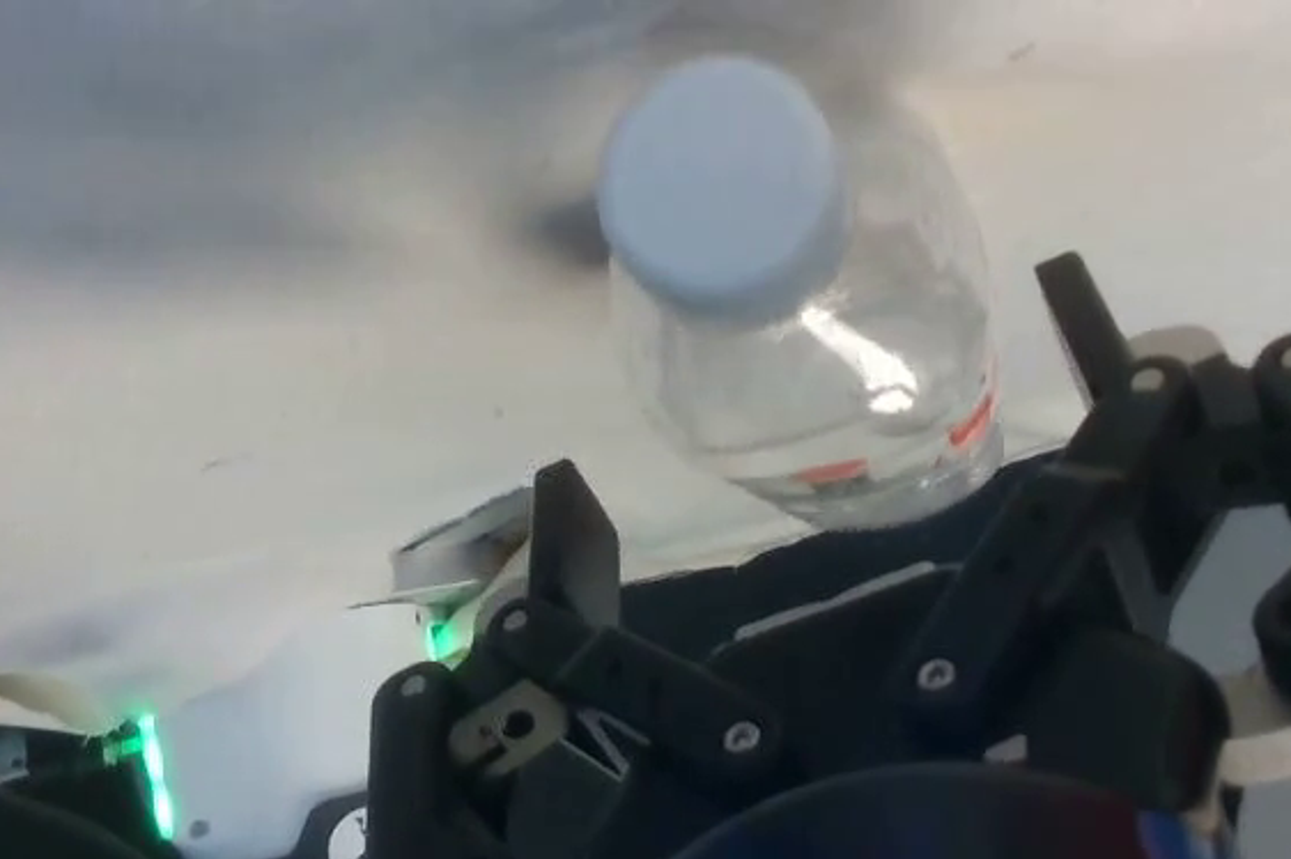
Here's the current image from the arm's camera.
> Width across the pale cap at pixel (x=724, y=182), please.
roughly 3 cm
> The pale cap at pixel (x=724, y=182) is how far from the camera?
The depth is 18 cm.
